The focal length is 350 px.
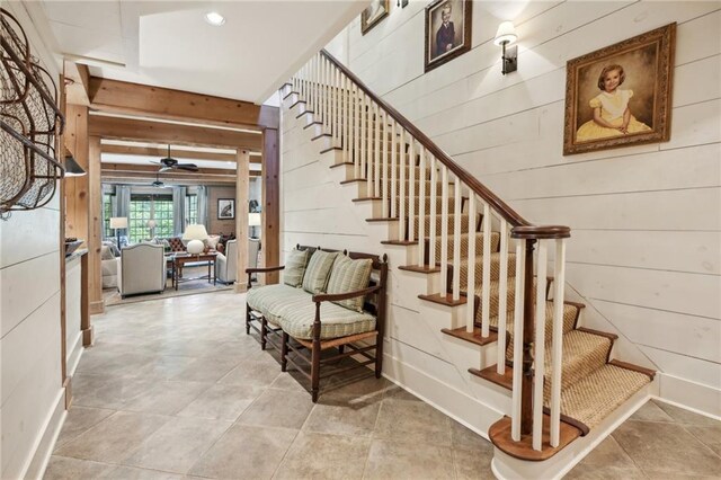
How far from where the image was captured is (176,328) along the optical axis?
386cm

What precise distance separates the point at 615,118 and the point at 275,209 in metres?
3.95

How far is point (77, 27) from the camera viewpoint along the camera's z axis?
6.81ft

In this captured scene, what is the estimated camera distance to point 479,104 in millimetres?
3211

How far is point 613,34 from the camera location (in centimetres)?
237

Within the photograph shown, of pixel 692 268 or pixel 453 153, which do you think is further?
pixel 453 153

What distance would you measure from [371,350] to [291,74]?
2682 millimetres

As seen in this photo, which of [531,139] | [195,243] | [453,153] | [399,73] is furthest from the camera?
[195,243]

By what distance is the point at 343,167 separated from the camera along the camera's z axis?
10.3 feet

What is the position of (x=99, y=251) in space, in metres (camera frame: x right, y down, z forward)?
(-3.21, 0.15, 4.36)

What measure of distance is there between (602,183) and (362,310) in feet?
6.29

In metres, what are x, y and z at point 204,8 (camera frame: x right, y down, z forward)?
(-1.02, -1.52, 2.32)

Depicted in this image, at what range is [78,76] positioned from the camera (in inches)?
126

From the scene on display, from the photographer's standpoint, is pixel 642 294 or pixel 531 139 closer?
pixel 642 294

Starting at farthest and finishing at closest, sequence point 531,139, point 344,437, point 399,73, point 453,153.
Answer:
1. point 399,73
2. point 453,153
3. point 531,139
4. point 344,437

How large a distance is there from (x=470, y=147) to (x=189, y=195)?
39.0ft

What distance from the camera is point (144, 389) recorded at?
2475 mm

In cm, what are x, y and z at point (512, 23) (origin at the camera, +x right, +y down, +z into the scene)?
(123, -176, 288)

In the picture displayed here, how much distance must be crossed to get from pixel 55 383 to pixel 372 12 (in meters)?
4.84

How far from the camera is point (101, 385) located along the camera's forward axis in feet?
8.27

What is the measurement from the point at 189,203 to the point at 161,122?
8.19m

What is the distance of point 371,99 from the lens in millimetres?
2895
